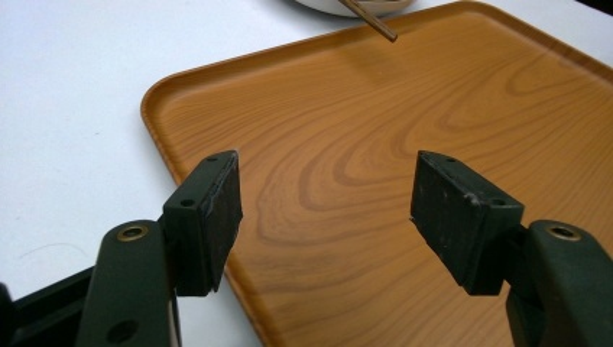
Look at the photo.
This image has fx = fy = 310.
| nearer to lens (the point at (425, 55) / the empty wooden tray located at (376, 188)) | The empty wooden tray located at (376, 188). |
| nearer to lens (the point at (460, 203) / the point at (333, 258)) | The point at (460, 203). |
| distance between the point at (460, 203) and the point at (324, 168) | 10.8 cm. |
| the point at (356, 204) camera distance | 17.3 cm. |
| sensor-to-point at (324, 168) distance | 18.5 cm. |
